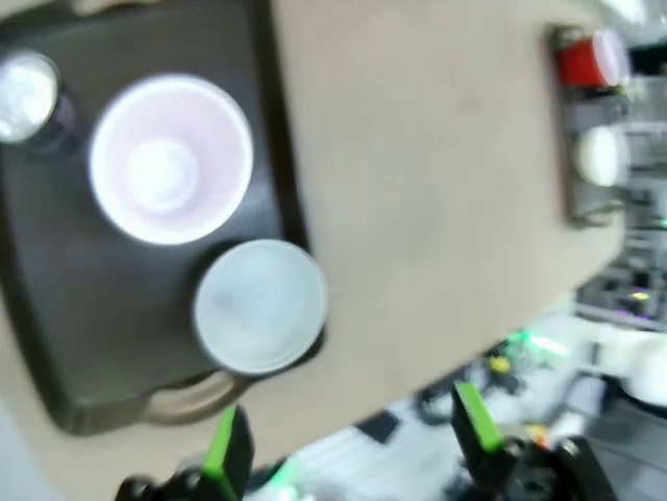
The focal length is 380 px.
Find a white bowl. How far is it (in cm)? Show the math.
Location: (261, 300)
Edges: (260, 240), (260, 374)
Size in the image = 374 - 240 = 134 px
Physical size ~ 12.4 cm
Distance = focal length * physical size / size in the image = 380 * 12.4 / 134 = 35.2 cm
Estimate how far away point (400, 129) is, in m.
0.423
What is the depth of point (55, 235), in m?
0.266
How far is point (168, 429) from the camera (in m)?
0.341
